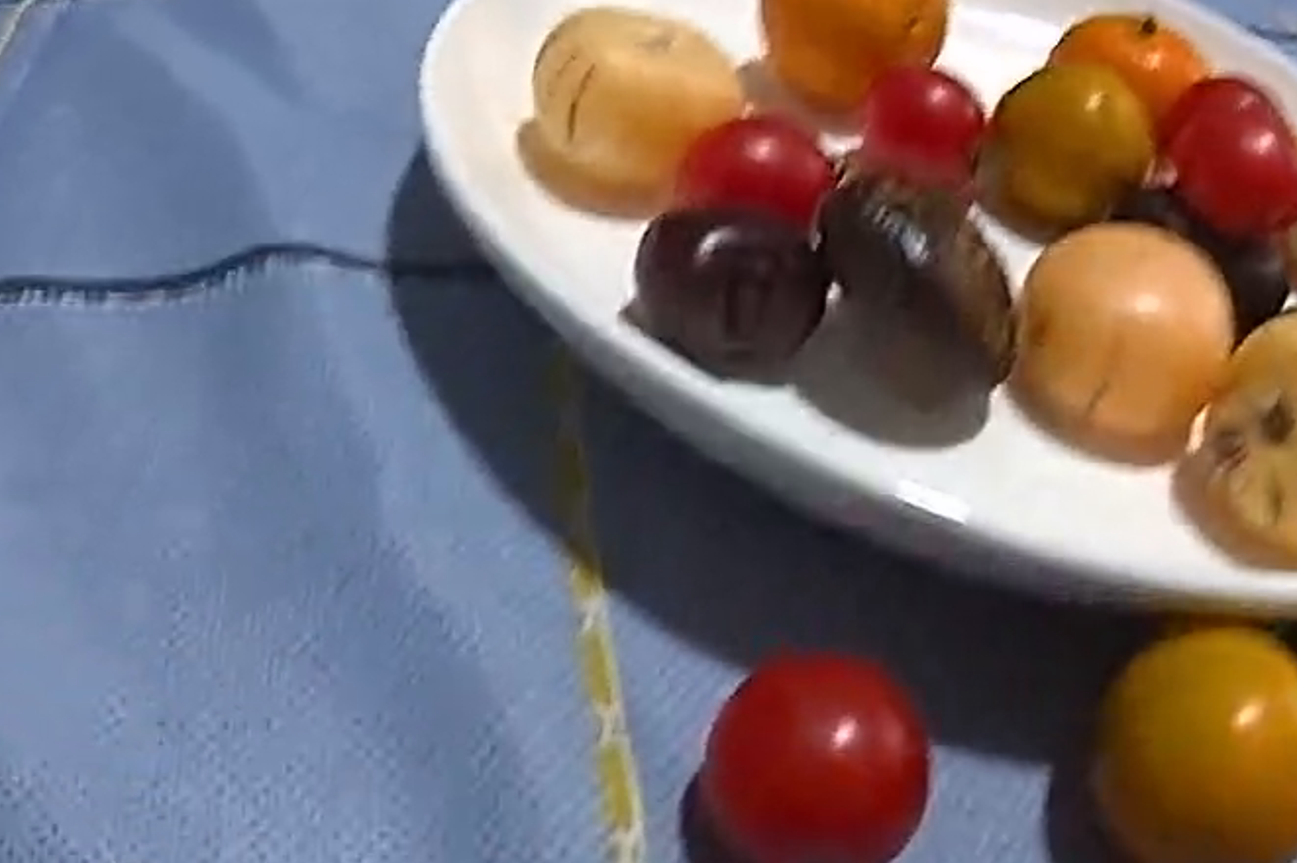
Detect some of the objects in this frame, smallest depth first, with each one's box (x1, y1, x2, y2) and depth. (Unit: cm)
- pale yellow fruit: [1016, 222, 1234, 463], 19.4 cm
- red cherry tomato: [671, 114, 834, 229], 21.2 cm
- pale yellow fruit: [524, 8, 748, 216], 22.0 cm
- red cherry tomato: [859, 67, 987, 186], 24.0 cm
- orange cherry tomato: [1048, 14, 1211, 129], 24.9 cm

